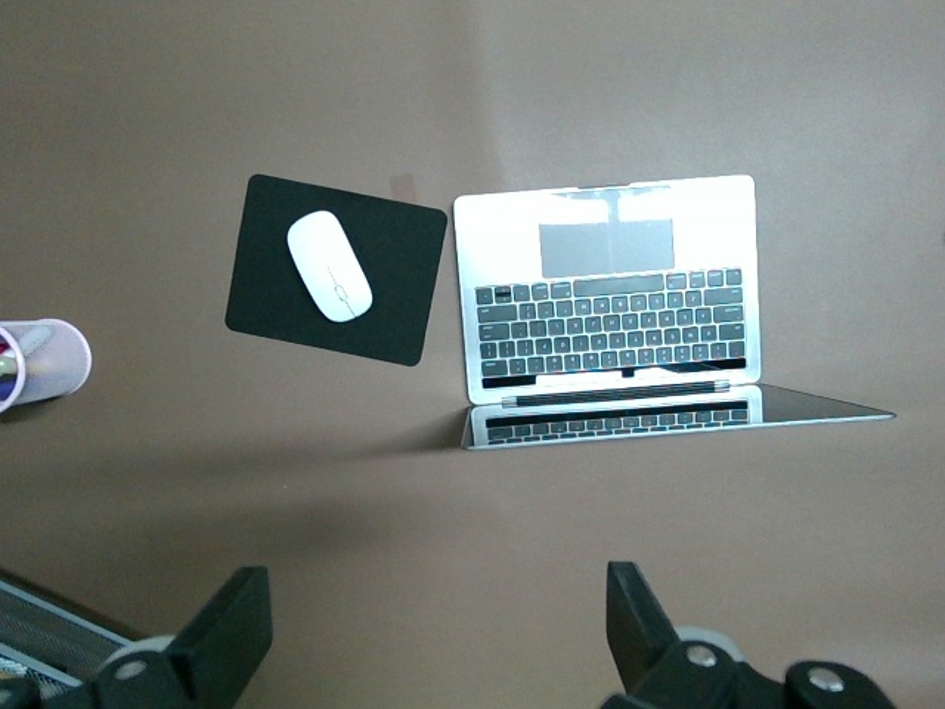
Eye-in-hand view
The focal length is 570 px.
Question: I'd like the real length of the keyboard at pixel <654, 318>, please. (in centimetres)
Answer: My estimate is 26.9 cm.

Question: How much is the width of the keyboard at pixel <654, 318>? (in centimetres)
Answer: Roughly 9.2 cm.

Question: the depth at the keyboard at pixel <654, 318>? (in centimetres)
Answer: The camera is 58.2 cm from the keyboard at pixel <654, 318>.

